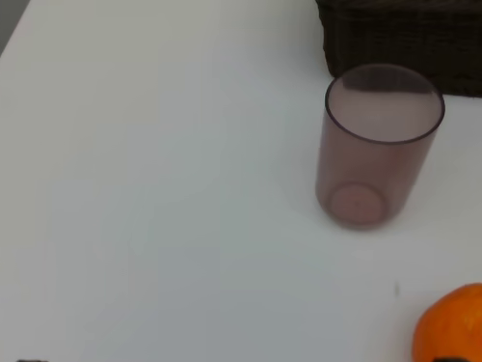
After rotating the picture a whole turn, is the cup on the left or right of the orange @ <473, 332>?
left
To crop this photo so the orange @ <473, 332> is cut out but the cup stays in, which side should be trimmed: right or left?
right
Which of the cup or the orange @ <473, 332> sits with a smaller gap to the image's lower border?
the orange
